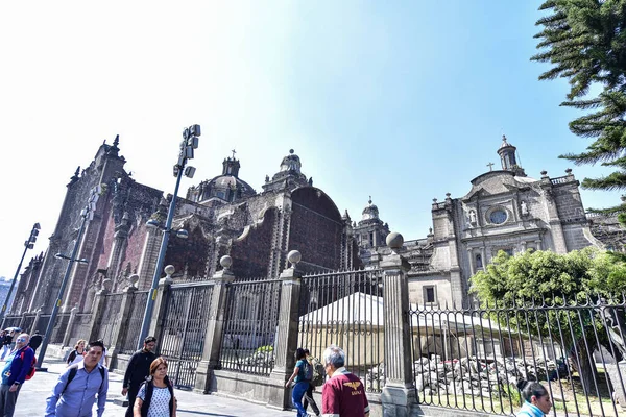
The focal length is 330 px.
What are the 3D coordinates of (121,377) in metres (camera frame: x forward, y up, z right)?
(11.31, -5.78, -6.53)

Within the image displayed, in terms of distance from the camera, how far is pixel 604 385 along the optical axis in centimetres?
1283

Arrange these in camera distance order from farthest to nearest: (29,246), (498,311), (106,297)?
(29,246) → (106,297) → (498,311)

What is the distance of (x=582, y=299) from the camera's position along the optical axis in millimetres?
11859

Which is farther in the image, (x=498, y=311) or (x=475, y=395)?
(x=475, y=395)

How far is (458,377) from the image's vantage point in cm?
932

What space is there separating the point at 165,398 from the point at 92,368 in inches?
44.8

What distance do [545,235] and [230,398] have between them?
92.2 feet

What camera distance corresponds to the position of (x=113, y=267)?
24406mm

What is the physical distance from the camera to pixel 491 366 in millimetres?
10664

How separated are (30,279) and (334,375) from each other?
1960 inches

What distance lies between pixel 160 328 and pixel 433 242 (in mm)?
26975

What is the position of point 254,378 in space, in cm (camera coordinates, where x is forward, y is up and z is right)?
(835, -429, -148)

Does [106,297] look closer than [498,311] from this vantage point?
No

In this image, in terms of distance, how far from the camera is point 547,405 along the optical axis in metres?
3.15

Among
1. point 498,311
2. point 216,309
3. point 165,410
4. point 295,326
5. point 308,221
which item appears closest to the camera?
point 165,410

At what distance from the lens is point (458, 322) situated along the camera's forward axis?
35.5ft

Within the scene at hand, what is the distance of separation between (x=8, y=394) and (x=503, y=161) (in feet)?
147

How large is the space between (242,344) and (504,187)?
95.1ft

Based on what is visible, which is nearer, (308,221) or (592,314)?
(592,314)

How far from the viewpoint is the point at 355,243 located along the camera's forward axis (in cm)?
3441

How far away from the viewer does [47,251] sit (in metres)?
36.8

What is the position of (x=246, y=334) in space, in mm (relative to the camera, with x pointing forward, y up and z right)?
(9273, -3513, -1851)
